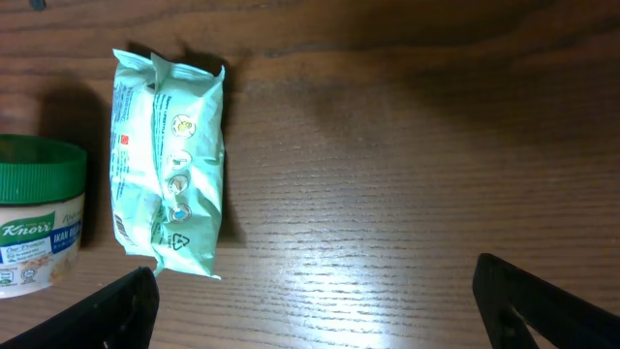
- Distance of the mint wipes pack at (x=167, y=143) from the gripper fingertips?
(1) 0.115 m
(2) 0.044 m
(3) 0.071 m
(4) 0.027 m
- 1
